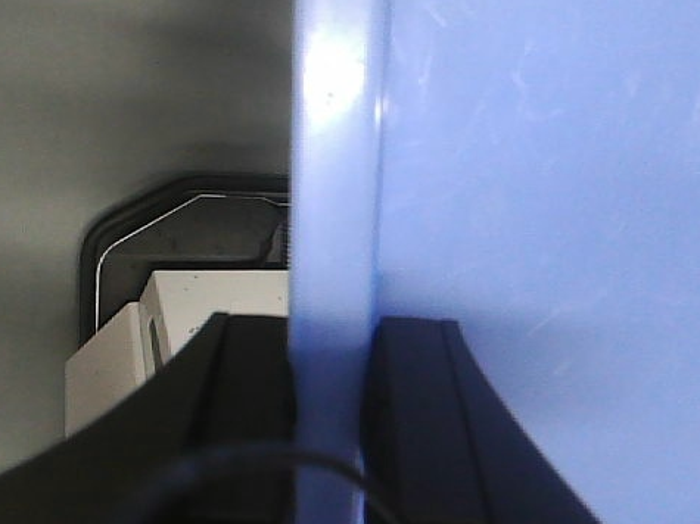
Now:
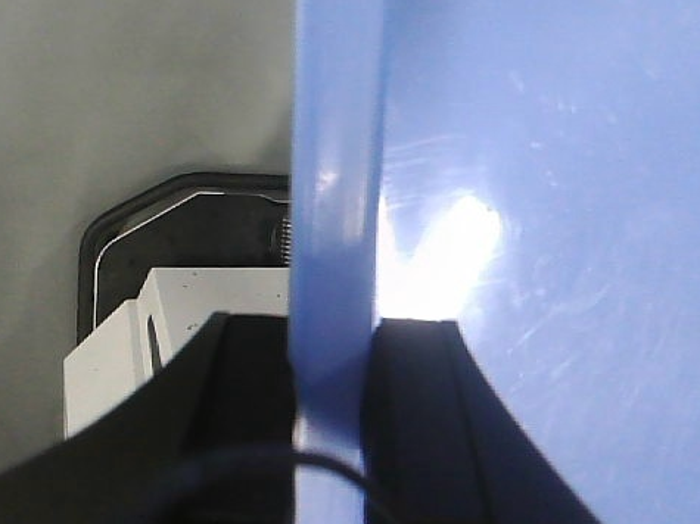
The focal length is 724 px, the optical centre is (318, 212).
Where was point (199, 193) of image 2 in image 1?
[200, 196]
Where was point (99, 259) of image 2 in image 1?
[100, 263]
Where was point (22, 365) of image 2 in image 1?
[24, 368]
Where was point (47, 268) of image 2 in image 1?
[48, 270]
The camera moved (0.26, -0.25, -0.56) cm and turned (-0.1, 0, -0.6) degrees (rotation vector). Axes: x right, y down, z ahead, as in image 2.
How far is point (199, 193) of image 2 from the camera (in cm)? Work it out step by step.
Match in image 1: (200, 196)
Lens distortion: small
Without the rotation = (200, 196) rotated by (0.1, 0, 0.6) degrees = (200, 194)
Disparity in x = 200 - 199 = 1 px, too small to triangulate
Depth by eye ~ 100.4 cm
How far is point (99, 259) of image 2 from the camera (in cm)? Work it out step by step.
Match in image 1: (100, 263)
Lens distortion: small
Without the rotation = (100, 263) rotated by (0.1, 0, 0.6) degrees = (100, 259)
Disparity in x = 100 - 99 = 1 px, too small to triangulate
Depth by eye ~ 96.5 cm
